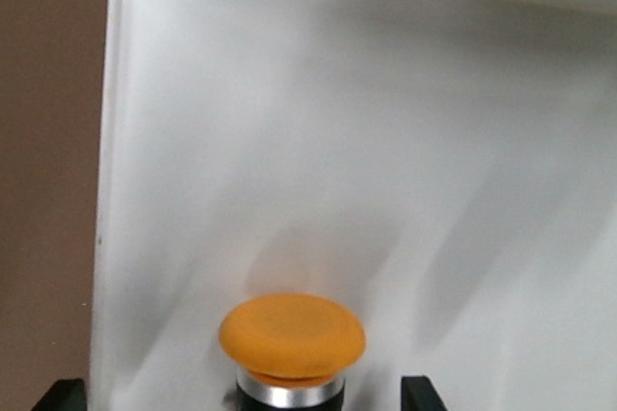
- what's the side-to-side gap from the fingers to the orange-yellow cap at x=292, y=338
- 14 millimeters right or so.
